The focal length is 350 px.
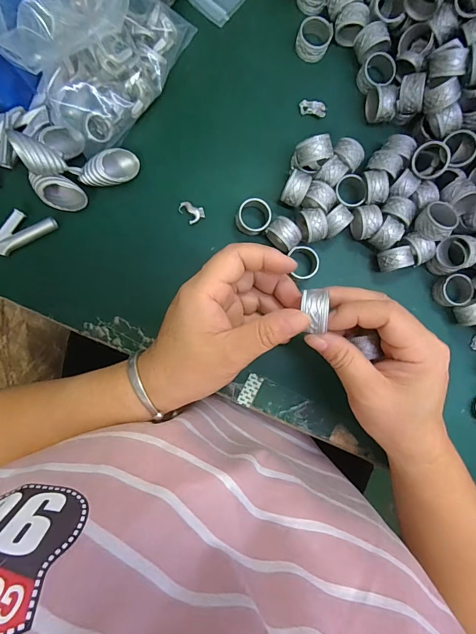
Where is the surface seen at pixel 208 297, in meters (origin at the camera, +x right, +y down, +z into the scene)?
(-0.018, -0.012, 0.214)

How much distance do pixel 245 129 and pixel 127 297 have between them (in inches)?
7.04

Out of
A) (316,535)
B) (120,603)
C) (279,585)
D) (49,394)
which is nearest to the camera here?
(120,603)

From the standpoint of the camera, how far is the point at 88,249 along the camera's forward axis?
30.0cm

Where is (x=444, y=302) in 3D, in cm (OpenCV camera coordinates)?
(18.0, -1.3, 31.0)

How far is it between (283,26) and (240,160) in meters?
0.12

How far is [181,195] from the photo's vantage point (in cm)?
30.2

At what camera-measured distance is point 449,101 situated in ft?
0.90

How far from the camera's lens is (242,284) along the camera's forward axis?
0.806 ft

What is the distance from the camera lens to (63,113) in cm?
27.7

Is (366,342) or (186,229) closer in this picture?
(366,342)

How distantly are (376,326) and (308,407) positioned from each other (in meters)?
0.12

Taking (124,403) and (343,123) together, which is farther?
(343,123)

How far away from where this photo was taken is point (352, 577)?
0.614ft

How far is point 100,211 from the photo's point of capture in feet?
0.98

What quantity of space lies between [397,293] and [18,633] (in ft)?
1.04

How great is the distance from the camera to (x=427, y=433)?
221 millimetres

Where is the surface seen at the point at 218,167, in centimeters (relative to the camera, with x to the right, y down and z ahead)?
(-1.7, -13.1, 31.0)

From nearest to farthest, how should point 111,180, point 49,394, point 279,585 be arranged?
point 279,585
point 49,394
point 111,180

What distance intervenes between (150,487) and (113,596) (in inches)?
1.82

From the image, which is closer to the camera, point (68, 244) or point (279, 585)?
point (279, 585)

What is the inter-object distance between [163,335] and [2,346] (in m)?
0.29

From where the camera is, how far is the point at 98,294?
301mm
